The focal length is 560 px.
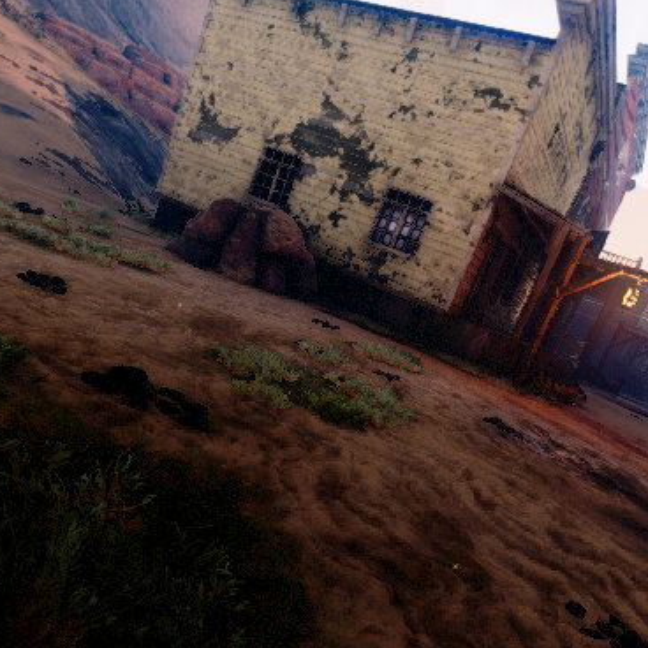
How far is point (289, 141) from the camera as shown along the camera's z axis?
16305 millimetres

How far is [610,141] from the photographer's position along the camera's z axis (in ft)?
80.3

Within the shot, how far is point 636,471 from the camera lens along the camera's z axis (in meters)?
8.02

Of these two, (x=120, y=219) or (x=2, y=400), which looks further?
(x=120, y=219)

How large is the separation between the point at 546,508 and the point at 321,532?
8.43ft

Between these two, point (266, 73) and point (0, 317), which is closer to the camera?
point (0, 317)

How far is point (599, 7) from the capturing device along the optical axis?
1392 cm

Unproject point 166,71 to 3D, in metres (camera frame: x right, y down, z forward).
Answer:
(-12.43, -19.51, 48.69)

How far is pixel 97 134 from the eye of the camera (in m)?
28.6

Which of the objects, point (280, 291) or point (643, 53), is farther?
point (643, 53)

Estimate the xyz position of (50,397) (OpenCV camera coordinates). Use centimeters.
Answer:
(-138, 39, 286)

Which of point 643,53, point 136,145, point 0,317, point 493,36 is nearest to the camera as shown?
point 0,317

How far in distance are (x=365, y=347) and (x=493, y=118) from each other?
7618 mm

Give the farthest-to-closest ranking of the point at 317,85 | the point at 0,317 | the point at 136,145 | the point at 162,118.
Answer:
1. the point at 162,118
2. the point at 136,145
3. the point at 317,85
4. the point at 0,317

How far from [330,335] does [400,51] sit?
876 cm

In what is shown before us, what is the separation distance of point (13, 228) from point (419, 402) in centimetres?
589

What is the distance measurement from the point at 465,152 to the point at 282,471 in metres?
12.4

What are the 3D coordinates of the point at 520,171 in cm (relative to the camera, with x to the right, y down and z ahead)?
(485, -363, 1448)

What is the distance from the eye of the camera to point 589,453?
800cm

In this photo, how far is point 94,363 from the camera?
12.1ft

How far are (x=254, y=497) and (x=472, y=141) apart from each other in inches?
510

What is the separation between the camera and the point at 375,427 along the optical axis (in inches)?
200

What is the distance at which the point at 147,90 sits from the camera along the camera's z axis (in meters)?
42.0
